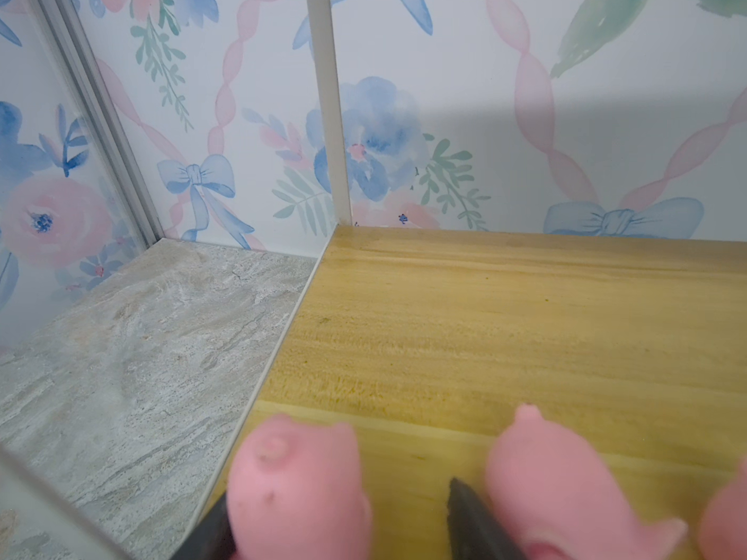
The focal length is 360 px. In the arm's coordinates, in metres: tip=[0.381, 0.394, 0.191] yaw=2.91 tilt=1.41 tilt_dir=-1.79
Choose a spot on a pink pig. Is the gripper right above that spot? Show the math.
Pink pig: at (563, 509)
Spot straight below the gripper: (343, 503)
Offset right in the image: about 0.049 m
Offset up in the image: about -0.009 m
Image right, in the arm's axes = (cos(yaw), sin(yaw)) = (cos(2.91), sin(2.91)) = (-0.973, 0.230)
Image up, in the arm's axes = (-sin(yaw), cos(yaw)) = (-0.230, -0.973)
Move = offset right * image right + offset up * image up = 0.049 * (-0.973, 0.230) + (-0.009) * (-0.230, -0.973) = (-0.046, 0.020) m
Goal = tip + move = (0.381, 0.394) + (-0.046, 0.020) = (0.335, 0.414) m
Length of the move = sqrt((-0.046)^2 + 0.020^2) = 0.050 m
Lined up (within 0.02 m)? 0.050 >= 0.02, so no
